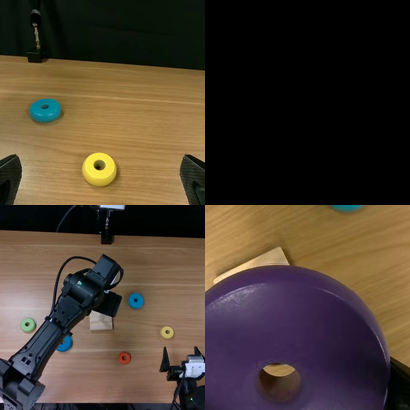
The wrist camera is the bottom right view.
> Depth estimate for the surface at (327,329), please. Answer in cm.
The depth is 7 centimetres.
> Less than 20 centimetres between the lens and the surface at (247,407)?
Yes
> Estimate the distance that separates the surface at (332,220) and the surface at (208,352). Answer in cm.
It comes to 25 centimetres.
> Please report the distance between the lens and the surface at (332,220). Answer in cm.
The camera is 28 centimetres from the surface at (332,220).
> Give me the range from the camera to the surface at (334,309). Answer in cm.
7 centimetres or so.
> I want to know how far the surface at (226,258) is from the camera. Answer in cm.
Around 26 centimetres.
